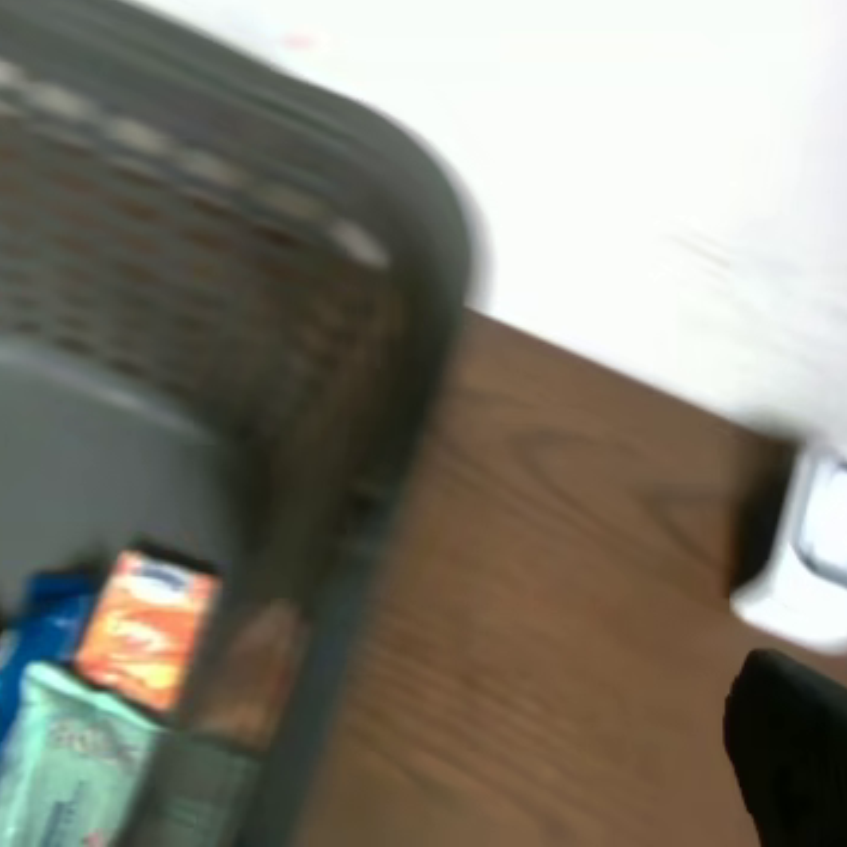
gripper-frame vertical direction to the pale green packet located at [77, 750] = Down.
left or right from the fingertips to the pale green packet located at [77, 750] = Left.
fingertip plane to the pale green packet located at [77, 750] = 19.2 centimeters.
